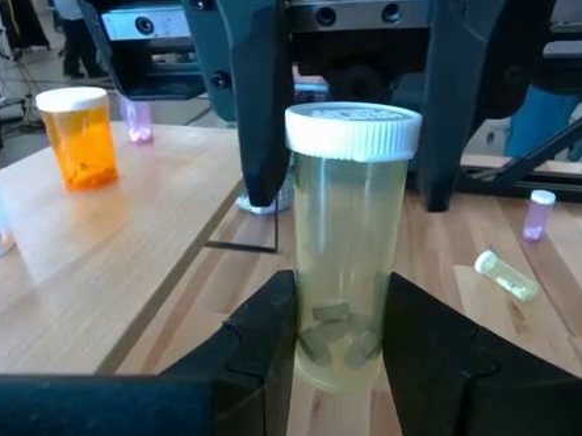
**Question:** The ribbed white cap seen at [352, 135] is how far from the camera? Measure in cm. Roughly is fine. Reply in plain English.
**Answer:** The ribbed white cap seen at [352, 135] sits 8 cm from the camera.

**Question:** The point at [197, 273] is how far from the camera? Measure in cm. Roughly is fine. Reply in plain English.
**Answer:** The point at [197, 273] sits 47 cm from the camera.

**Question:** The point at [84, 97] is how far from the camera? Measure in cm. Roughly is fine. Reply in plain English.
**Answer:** The point at [84, 97] sits 30 cm from the camera.

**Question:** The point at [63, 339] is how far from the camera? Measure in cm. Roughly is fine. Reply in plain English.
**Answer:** The point at [63, 339] sits 19 cm from the camera.

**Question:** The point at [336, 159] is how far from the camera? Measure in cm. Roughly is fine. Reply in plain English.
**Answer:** The point at [336, 159] sits 8 cm from the camera.

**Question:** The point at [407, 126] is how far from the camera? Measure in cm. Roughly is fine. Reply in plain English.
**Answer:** The point at [407, 126] sits 8 cm from the camera.

